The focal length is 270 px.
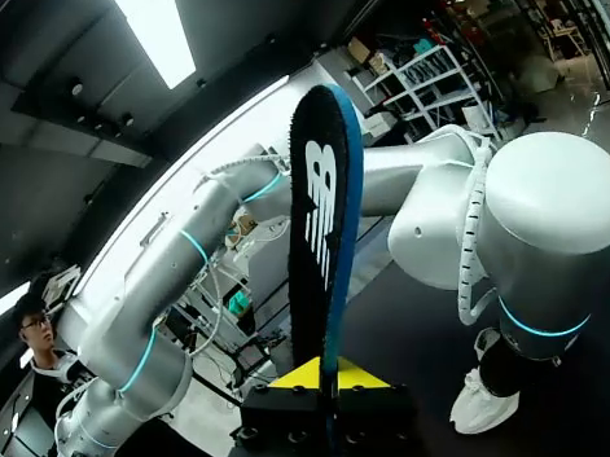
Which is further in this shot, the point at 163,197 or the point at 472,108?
the point at 163,197

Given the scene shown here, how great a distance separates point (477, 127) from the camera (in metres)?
2.90

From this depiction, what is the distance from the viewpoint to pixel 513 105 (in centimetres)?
240.8

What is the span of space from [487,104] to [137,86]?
435.7cm

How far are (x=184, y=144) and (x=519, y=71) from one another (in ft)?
19.57

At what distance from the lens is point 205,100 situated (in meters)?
4.29

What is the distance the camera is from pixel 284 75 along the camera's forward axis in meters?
4.41

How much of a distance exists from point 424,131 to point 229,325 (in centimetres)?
453.2

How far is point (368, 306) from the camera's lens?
83.9 cm

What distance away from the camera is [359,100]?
4747 mm

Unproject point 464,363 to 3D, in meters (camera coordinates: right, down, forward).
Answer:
(0.328, 0.273, 0.442)

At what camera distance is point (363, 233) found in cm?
133.4

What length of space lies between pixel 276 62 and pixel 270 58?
0.489 feet

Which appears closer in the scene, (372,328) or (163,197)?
(372,328)

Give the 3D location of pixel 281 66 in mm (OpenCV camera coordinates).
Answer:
(-497, -3056, 4469)

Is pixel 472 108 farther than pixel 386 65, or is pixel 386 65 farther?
pixel 386 65

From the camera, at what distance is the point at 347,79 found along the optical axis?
4.68m

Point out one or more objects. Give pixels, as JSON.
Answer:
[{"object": "insole", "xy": [317, 225]}]
